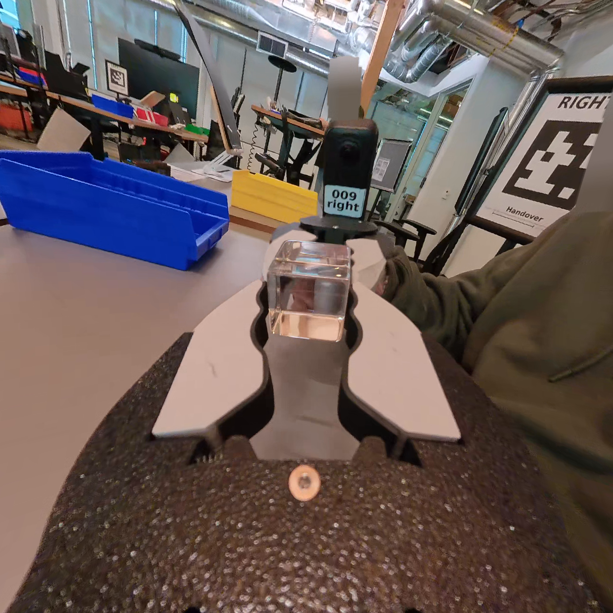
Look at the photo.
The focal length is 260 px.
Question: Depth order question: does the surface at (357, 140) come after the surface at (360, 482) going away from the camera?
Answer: yes

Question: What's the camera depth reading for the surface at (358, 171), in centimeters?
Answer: The depth is 23.2 centimeters.

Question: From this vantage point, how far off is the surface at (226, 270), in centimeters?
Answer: That's 48.2 centimeters.

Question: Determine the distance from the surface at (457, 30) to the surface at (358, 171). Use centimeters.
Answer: Just about 391.6 centimeters.

